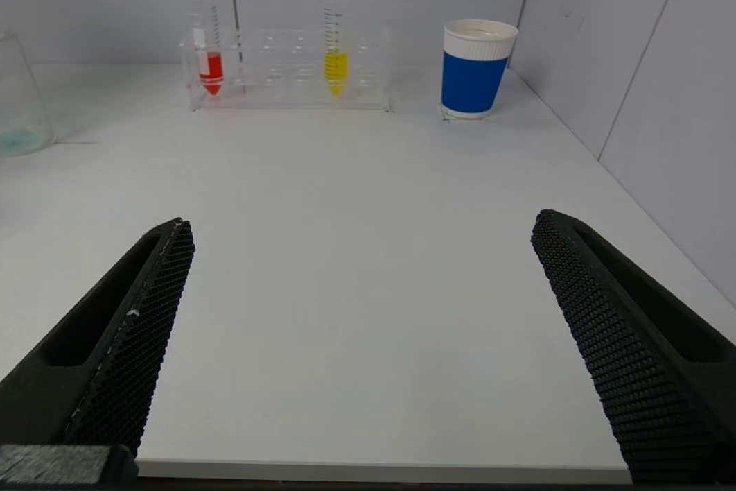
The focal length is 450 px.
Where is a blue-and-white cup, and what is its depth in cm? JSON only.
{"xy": [480, 39], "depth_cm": 45.5}
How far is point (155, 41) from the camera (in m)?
0.66
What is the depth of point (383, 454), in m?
0.21
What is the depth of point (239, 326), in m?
0.28
